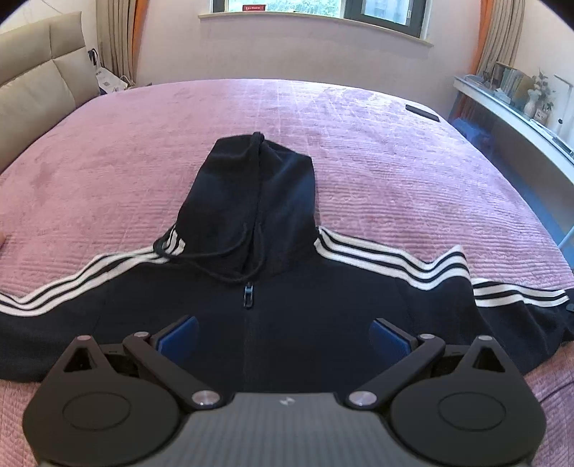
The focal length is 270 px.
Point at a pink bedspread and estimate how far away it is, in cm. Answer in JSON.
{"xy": [358, 143], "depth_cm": 63.4}
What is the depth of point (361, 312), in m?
0.31
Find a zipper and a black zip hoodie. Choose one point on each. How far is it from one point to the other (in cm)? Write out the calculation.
Zipper: pixel (248, 294), depth: about 31.4 cm
Black zip hoodie: pixel (287, 298), depth: about 31.4 cm
Gap in the image plane: about 4.6 cm
Depth gap = 31.4 - 31.4 = 0.0 cm
Distance = sqrt(gap in the image plane^2 + depth gap^2) = sqrt(4.6^2 + 0.0^2) = 4.6 cm
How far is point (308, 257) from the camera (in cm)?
35.5
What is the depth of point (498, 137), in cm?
150.6
